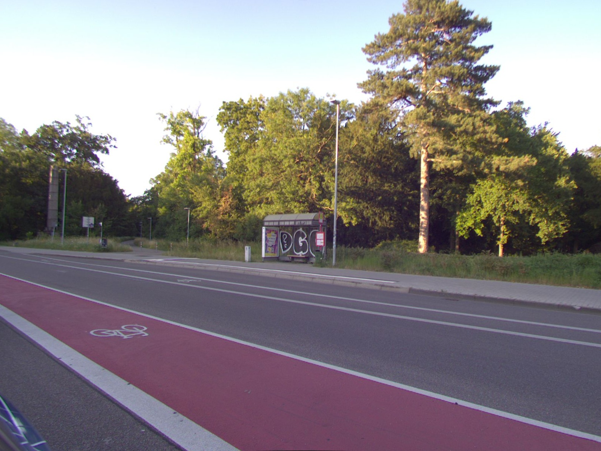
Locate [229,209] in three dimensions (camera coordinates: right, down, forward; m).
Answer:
(-7.10, -1.57, 37.71)

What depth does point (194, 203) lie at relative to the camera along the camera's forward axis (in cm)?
3977

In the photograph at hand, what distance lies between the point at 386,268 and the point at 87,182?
5696 centimetres

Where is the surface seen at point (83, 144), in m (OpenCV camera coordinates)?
(-35.71, -13.05, 62.27)

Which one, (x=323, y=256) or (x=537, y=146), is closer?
(x=323, y=256)

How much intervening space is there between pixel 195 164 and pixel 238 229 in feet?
81.3

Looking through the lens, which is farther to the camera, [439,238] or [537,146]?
[439,238]

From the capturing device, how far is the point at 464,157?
31.5 metres

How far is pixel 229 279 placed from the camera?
583 inches

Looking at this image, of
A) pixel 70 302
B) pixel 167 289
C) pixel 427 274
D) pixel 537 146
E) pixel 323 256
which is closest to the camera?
pixel 70 302

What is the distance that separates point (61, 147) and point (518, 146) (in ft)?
214

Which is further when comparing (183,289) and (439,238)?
(439,238)

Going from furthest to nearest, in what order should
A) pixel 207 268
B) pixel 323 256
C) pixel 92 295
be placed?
1. pixel 323 256
2. pixel 207 268
3. pixel 92 295

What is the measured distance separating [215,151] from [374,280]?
56697mm

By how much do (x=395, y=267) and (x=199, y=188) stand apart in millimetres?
28988

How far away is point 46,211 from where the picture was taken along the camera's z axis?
57646 millimetres

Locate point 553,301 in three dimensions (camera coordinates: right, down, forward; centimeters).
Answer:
(663, 194, 975)

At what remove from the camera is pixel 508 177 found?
33.4 m

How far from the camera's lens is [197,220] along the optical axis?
43.8m

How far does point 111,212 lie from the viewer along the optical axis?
60480 mm

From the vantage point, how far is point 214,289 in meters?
11.7

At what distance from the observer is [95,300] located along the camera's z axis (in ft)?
29.5

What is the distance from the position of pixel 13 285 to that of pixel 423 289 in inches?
501
